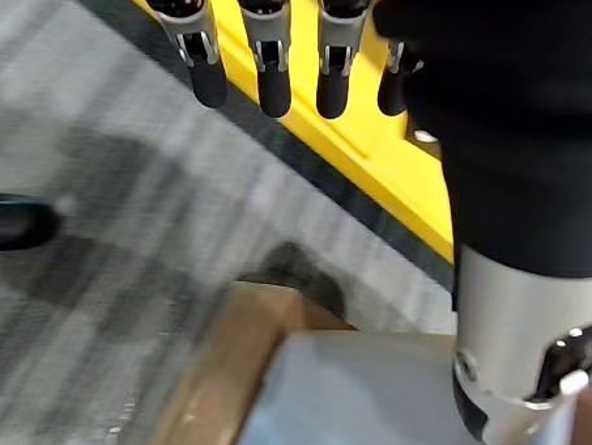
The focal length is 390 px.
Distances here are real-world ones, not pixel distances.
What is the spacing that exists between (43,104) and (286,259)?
36.3 cm

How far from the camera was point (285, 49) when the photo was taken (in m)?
0.136

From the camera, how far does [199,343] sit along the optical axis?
0.528 meters

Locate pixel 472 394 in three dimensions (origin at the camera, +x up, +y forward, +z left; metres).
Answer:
(-0.070, 0.159, -0.072)

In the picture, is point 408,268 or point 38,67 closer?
point 38,67

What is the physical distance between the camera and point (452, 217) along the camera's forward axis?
114 mm

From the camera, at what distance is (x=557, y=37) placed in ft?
0.187

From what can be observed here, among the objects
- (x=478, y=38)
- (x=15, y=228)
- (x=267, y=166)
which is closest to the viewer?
(x=478, y=38)

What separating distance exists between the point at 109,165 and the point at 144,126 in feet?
0.221

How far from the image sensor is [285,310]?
458mm

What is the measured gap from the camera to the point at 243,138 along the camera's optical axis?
0.590 metres

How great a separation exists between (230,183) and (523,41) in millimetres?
528

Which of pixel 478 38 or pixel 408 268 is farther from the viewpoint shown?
pixel 408 268

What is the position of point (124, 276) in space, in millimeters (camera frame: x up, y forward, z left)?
(-65, 494, 205)

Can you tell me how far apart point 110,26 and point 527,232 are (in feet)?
1.857

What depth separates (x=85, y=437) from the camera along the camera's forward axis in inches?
18.12

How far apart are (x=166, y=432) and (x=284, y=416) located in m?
0.217

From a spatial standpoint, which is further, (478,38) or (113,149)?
(113,149)

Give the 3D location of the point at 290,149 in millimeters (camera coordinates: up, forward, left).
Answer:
(117, 628, 8)

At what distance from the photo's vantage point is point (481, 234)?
0.104m

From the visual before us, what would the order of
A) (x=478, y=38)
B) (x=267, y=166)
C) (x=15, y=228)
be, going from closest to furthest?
(x=478, y=38), (x=15, y=228), (x=267, y=166)

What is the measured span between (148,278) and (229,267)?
0.105 metres

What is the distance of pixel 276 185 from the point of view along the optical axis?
61.1 centimetres
